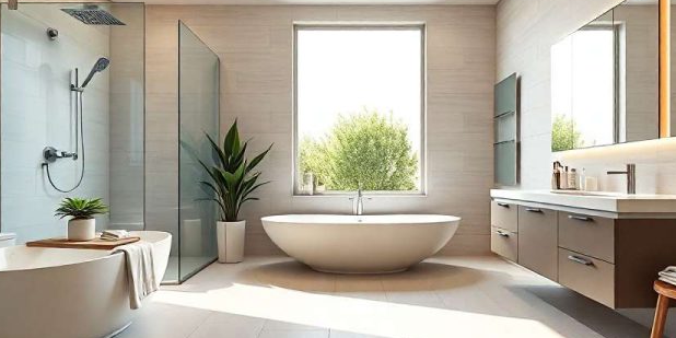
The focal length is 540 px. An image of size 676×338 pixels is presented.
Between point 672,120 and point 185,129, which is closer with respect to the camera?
point 672,120

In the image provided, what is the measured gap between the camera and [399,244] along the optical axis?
14.8 ft

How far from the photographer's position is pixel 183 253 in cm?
454

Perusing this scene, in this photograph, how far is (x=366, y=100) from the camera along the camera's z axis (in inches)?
242

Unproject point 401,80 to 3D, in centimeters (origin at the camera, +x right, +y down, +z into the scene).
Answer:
(72, -99, 608)

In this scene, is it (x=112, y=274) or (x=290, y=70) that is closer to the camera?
(x=112, y=274)

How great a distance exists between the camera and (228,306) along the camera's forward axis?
3.62 meters

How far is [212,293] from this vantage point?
4.00 metres

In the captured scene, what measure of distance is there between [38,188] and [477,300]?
3215 millimetres

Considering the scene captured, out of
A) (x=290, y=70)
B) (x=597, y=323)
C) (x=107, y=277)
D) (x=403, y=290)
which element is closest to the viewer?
(x=107, y=277)

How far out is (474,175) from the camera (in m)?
5.80

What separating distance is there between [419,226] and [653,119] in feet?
6.58

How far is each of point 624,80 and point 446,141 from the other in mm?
2616

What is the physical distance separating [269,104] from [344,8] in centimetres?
130

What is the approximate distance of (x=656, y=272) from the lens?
95.3 inches

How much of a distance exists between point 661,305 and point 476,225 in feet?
11.4

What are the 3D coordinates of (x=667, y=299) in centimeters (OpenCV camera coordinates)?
(140, 55, 229)

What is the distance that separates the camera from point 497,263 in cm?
532

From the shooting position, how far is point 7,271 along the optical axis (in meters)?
2.32

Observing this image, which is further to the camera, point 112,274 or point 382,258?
point 382,258

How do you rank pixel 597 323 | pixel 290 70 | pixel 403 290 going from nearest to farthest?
1. pixel 597 323
2. pixel 403 290
3. pixel 290 70

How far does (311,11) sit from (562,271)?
3.94 m

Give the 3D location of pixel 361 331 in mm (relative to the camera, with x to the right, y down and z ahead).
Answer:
(132, 909, 3019)
